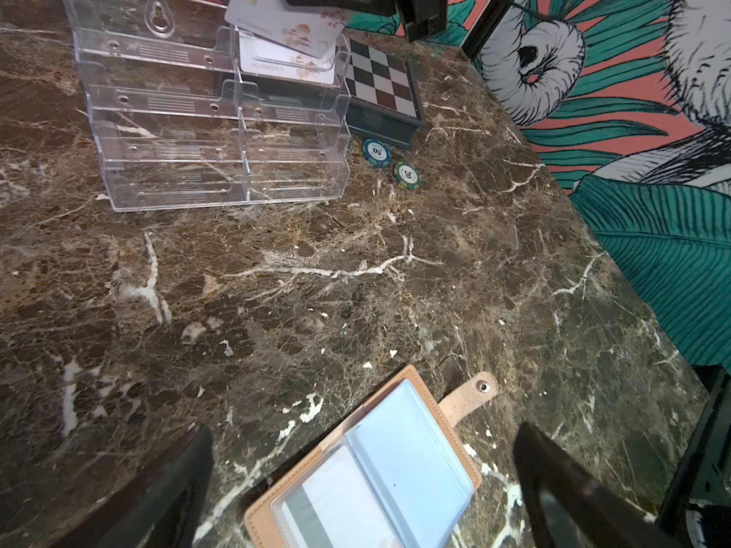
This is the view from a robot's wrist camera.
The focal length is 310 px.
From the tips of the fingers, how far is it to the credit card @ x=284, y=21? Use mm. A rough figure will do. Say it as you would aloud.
two hundred seventy-eight millimetres
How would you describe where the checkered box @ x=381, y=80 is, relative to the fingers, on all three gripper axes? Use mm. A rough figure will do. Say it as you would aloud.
right thirty-four millimetres, up one hundred eight millimetres, forward three hundred ninety millimetres
